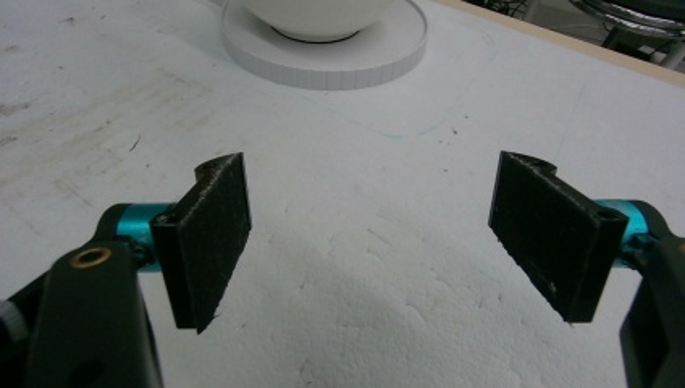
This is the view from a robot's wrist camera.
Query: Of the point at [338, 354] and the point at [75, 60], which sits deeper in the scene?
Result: the point at [75, 60]
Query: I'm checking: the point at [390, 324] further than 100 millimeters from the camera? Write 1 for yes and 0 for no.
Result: 1
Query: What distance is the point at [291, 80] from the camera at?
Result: 240 millimeters
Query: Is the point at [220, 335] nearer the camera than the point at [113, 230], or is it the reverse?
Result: the point at [113, 230]
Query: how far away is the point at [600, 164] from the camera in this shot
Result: 211 millimeters
